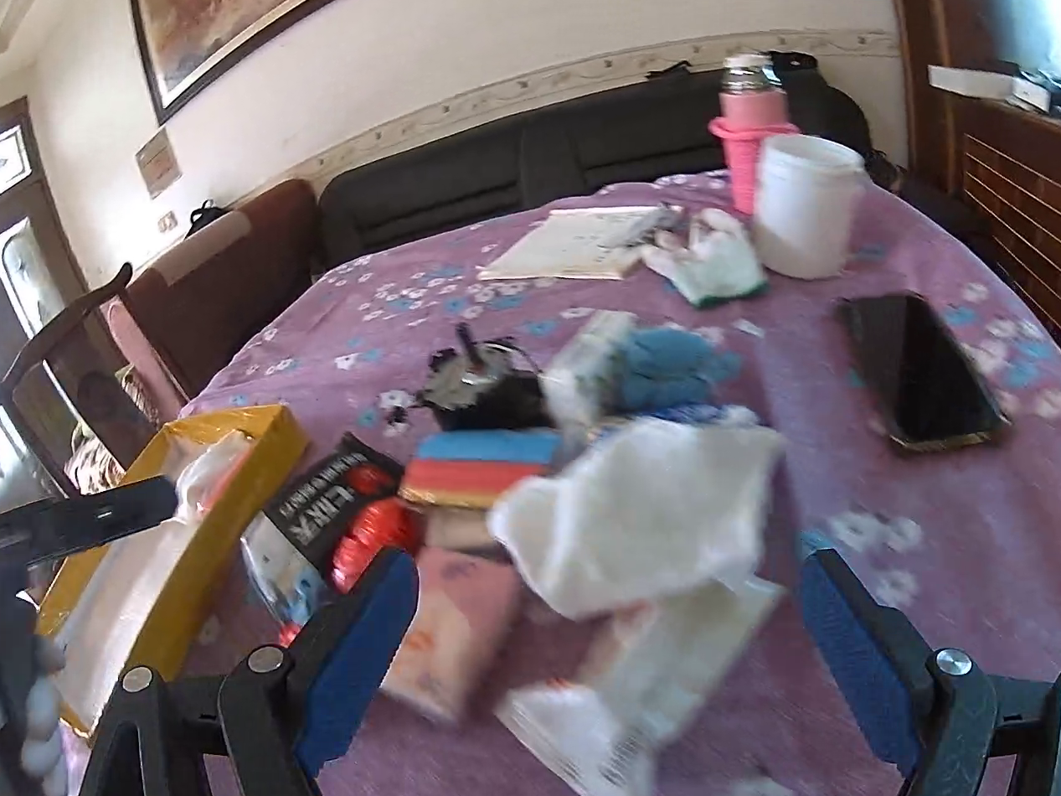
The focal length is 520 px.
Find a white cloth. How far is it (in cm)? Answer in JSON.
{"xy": [659, 512], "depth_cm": 18.3}
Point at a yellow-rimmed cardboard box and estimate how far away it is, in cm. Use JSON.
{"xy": [185, 603], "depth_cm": 23.3}
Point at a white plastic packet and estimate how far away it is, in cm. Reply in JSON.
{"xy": [599, 728], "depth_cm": 15.3}
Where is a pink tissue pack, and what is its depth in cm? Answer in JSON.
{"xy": [455, 637], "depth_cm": 19.6}
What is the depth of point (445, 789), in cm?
16.0
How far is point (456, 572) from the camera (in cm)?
22.3
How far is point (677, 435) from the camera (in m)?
0.185
